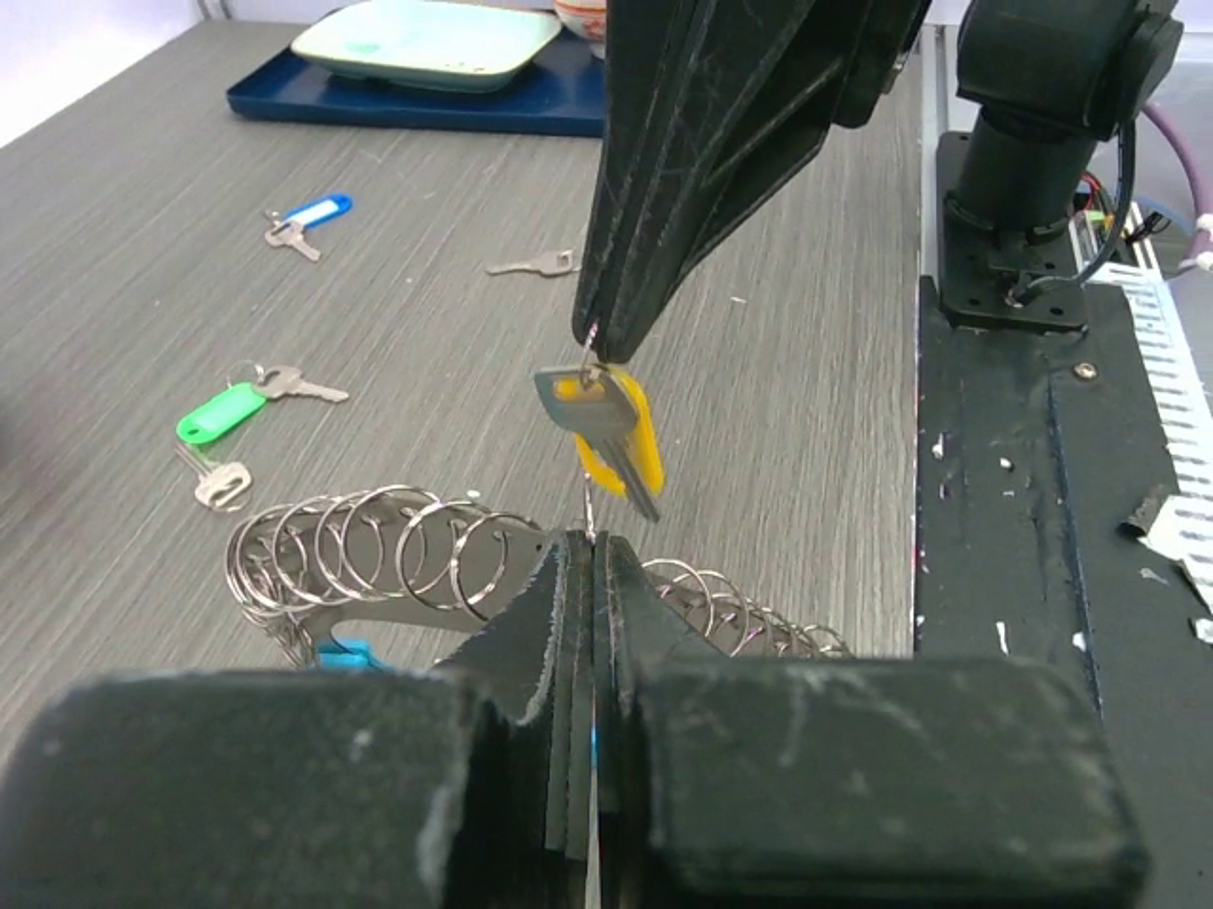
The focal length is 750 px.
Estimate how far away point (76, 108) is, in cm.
63.1
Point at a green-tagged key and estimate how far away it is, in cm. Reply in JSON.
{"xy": [234, 406], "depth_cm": 37.4}
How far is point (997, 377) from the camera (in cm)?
36.2
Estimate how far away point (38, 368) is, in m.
0.409
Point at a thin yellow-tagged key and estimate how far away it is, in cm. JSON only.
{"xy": [641, 449], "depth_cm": 18.5}
